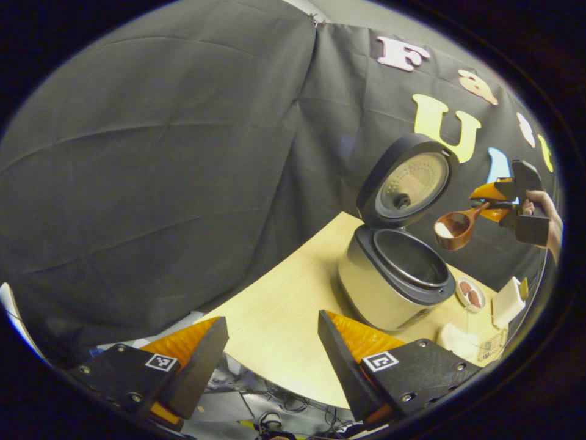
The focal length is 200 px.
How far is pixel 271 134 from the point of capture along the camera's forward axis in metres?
0.80

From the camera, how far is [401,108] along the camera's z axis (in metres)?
0.66

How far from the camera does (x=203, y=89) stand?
47.0cm

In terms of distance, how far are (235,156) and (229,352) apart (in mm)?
735

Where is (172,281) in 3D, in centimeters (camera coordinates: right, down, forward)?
(-53.3, 31.2, 71.1)

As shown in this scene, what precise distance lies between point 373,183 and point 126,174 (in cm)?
67.6

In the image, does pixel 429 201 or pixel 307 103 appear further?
pixel 307 103

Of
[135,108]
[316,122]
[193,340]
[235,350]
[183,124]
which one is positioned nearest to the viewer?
[193,340]

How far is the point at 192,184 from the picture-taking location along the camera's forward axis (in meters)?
0.63

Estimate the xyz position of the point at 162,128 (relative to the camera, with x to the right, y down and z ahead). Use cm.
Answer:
(-39.9, -33.5, 44.9)

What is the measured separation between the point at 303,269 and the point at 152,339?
1025mm

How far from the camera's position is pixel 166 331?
0.76 m

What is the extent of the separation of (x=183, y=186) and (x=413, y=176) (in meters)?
0.70

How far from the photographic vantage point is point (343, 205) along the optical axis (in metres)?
1.00

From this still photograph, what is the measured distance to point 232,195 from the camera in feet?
2.60

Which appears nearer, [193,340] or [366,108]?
[193,340]

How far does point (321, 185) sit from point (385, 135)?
1.450 ft

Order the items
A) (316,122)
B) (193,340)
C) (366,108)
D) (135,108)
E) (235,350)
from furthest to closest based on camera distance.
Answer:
(316,122)
(366,108)
(135,108)
(235,350)
(193,340)

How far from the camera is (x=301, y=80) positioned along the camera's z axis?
0.74m

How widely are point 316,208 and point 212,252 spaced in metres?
0.60

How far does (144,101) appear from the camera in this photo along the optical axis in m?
0.34

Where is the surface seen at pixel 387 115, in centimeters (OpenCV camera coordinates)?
(45.6, -54.8, 70.9)

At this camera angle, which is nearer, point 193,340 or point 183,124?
point 193,340
